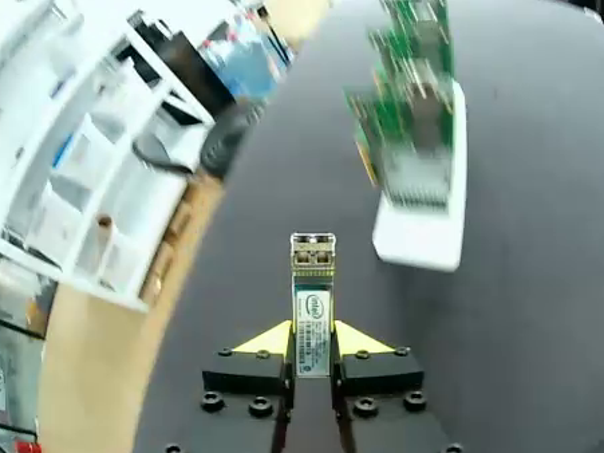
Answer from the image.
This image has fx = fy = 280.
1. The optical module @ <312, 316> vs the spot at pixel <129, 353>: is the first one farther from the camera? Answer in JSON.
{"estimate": false}
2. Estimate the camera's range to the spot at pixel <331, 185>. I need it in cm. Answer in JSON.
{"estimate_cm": 31.4}
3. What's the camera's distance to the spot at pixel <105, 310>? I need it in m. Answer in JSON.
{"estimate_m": 1.521}
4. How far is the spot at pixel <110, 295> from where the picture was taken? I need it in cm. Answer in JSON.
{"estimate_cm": 115.2}
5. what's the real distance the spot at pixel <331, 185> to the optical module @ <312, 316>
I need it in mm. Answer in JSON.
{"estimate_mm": 227}
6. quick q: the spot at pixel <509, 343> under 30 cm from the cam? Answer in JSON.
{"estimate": true}
